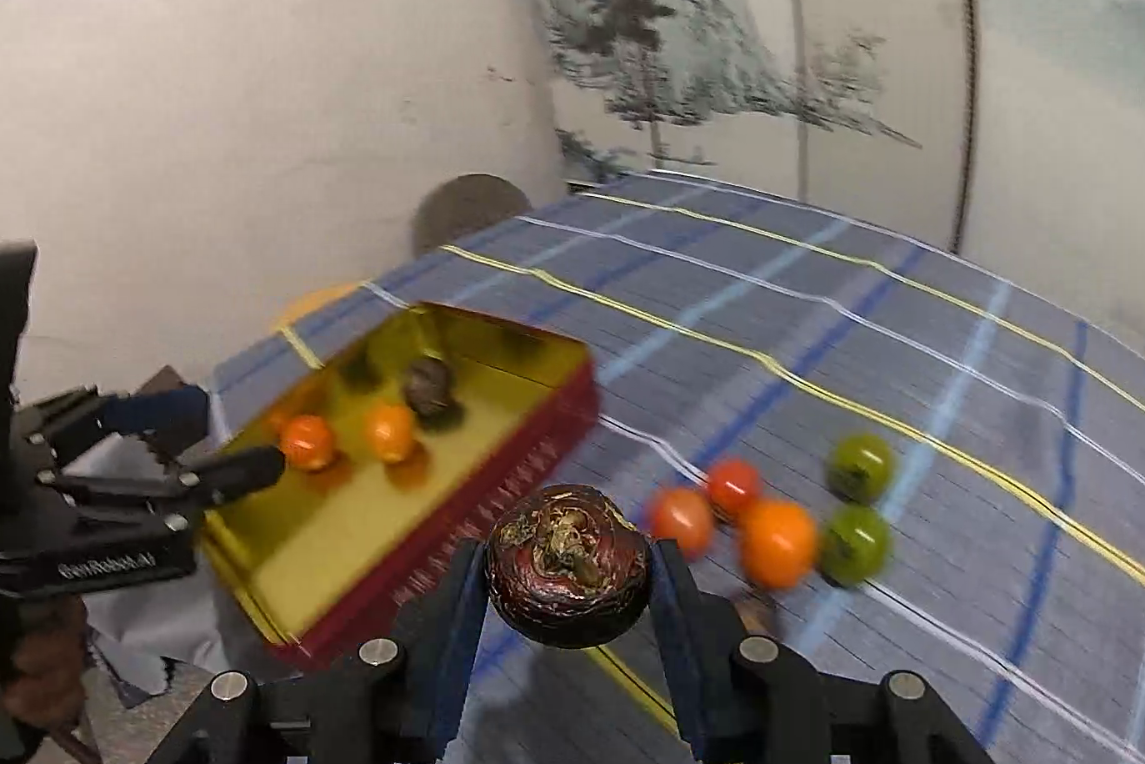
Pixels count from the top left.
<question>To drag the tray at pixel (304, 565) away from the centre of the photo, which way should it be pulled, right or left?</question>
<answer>Left.</answer>
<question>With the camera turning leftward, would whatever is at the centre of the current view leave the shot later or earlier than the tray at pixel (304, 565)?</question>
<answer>Earlier.</answer>
